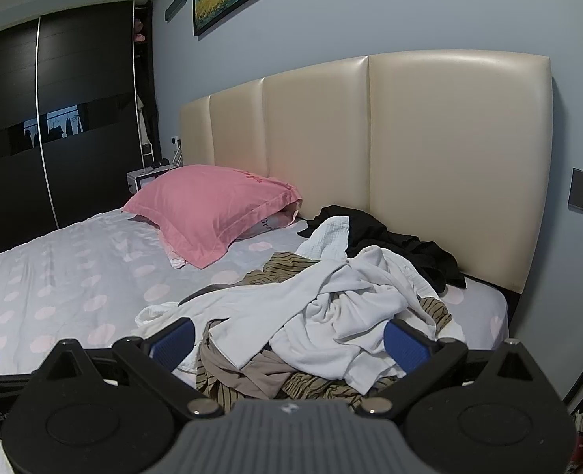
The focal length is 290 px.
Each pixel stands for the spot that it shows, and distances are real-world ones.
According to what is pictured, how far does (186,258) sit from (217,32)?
4.193 feet

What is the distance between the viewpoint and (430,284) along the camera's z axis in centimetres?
56.5

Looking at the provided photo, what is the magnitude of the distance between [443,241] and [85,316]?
898mm

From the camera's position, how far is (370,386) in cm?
31.4

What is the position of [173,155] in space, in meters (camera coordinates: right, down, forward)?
(-0.945, -0.666, 2.192)

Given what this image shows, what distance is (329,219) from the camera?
2.673 feet

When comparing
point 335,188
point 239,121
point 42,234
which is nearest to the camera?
point 335,188

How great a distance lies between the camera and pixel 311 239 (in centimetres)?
78.9

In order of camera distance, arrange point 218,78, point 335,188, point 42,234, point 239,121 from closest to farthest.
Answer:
point 335,188, point 239,121, point 218,78, point 42,234

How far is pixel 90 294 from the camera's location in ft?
2.185

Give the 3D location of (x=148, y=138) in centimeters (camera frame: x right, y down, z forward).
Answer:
(-128.2, -89.8, 234.2)

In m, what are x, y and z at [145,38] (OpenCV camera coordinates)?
(-1.332, -1.843, 2.016)

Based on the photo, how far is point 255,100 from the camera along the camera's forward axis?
1.061 metres

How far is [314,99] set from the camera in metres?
0.849

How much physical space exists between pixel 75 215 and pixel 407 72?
100.20 inches

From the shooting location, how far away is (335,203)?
90.7cm

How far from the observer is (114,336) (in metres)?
0.511

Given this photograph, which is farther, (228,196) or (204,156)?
(204,156)

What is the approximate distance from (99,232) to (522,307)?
159.6cm

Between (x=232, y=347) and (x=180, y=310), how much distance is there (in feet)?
0.626

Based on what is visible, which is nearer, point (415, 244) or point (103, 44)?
point (415, 244)

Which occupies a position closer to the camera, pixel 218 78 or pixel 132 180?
pixel 218 78

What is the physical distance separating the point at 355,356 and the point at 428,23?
0.827m
